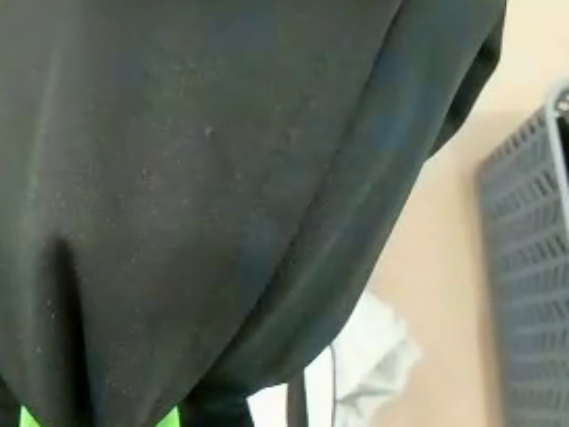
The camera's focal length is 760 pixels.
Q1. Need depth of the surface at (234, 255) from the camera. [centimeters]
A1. About 13.2 centimeters.

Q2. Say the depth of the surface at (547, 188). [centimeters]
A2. About 41.4 centimeters.

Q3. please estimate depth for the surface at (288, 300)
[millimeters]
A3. About 139 millimeters.

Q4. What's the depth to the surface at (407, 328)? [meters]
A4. About 0.493 meters.

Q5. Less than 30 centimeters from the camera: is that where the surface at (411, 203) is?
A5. No.

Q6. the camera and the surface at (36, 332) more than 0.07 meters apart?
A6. Yes.

